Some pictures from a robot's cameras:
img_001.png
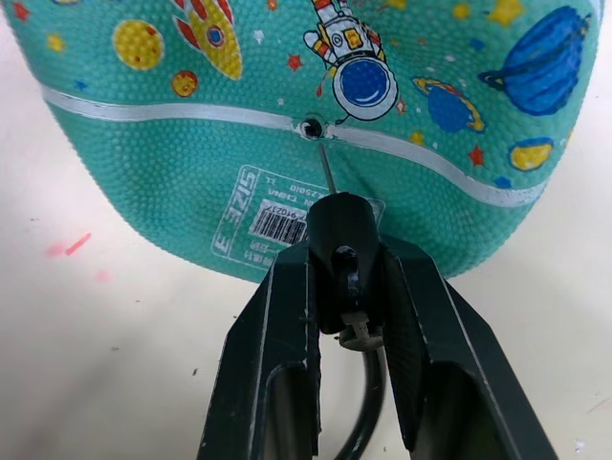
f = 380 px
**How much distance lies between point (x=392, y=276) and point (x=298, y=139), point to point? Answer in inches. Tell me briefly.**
Looks like 2.3 inches.

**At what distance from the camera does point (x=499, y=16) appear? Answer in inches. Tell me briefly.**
It's 2.6 inches away.

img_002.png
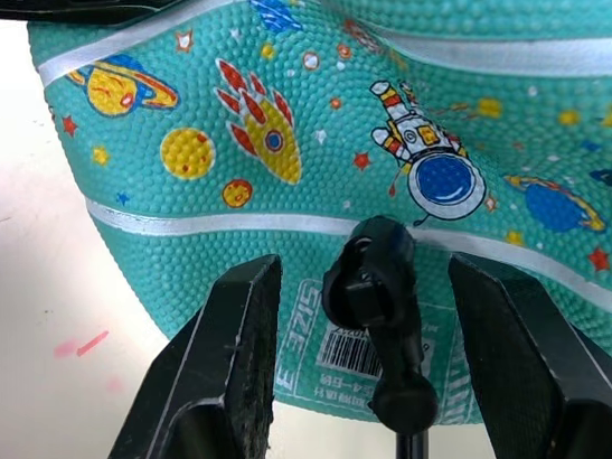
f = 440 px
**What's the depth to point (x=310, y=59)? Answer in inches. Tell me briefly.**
Looks like 4.1 inches.

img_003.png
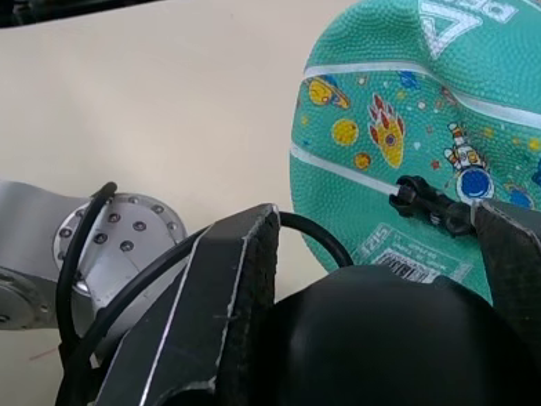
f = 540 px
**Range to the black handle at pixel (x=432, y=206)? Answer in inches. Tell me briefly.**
Roughly 9.4 inches from the viewpoint.

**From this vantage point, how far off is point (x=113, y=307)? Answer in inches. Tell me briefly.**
7.9 inches from the camera.

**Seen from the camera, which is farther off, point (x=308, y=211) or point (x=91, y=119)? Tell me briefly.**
Point (x=91, y=119).

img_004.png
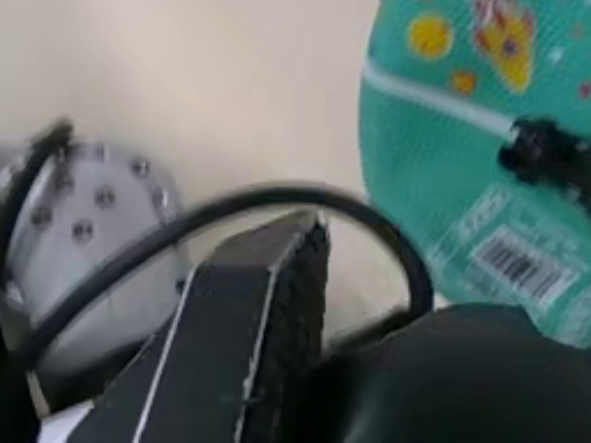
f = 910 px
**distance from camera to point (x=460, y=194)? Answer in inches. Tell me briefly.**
I'd estimate 10.7 inches.

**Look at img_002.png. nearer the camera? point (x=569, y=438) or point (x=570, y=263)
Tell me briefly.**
I'd say point (x=569, y=438).

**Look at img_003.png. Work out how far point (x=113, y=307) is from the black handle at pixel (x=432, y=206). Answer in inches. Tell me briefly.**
My estimate is 5.5 inches.

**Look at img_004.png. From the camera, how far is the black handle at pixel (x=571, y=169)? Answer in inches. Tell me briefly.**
That's 9.5 inches.

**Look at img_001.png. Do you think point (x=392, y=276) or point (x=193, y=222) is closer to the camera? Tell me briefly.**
Point (x=392, y=276), it seems.

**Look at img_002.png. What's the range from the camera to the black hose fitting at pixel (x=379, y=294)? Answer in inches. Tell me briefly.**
Looks like 3.2 inches.

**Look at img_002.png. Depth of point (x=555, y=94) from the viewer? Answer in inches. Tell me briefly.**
Approximately 2.6 inches.

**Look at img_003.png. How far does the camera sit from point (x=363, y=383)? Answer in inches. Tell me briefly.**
Looks like 2.6 inches.

